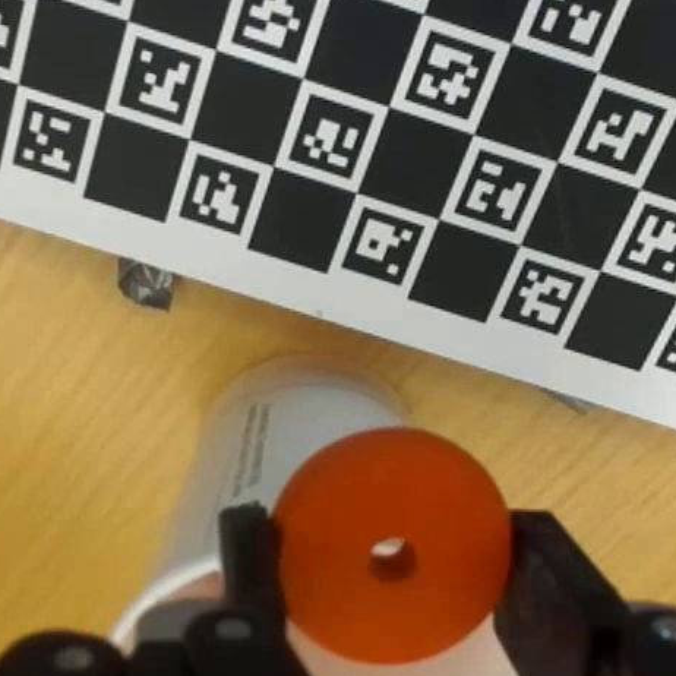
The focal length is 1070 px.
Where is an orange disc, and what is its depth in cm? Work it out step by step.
Pixel: (389, 508)
Endpoints: (383, 431), (406, 662)
Size in pixels = sqrt((406 - 383)^2 + (662 - 431)^2) = 232 px
Real size: about 3.6 cm
Depth = focal length * real size / size in pixels = 1070 * 3.6 / 232 = 16.6 cm
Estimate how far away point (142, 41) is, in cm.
23.3
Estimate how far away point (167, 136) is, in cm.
24.2
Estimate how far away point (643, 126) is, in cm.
23.5
